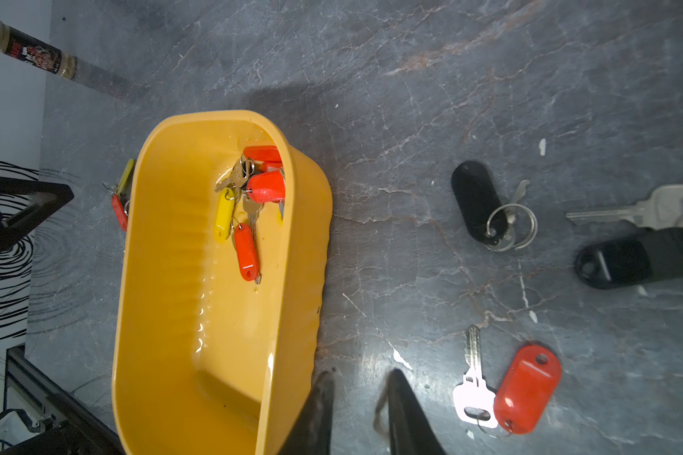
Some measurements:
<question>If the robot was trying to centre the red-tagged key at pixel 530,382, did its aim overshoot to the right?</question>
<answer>no</answer>
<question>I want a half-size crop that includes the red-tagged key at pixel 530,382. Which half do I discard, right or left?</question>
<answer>left</answer>
